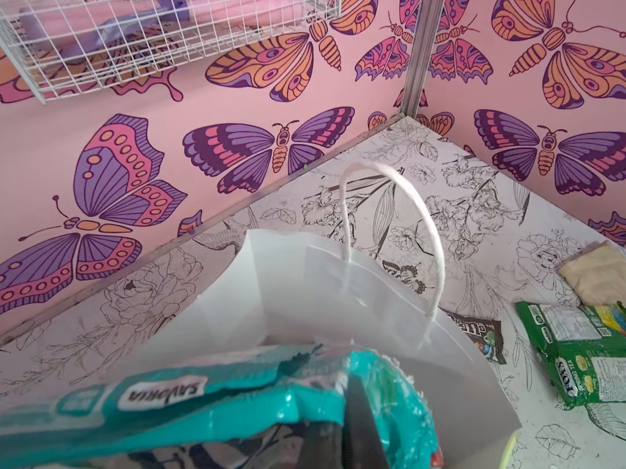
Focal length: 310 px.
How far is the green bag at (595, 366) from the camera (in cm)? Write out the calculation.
Physical size ≈ 12.6 cm
Opposite edges: (595, 402), (596, 307)
Size in the image = √((596 - 595)² + (402 - 307)²) = 95 px
Depth = focal length · physical size / size in the image = 310 · 12.6 / 95 = 41.1 cm
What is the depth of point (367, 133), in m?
0.77
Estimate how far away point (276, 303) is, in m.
0.27
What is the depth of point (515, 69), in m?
0.62
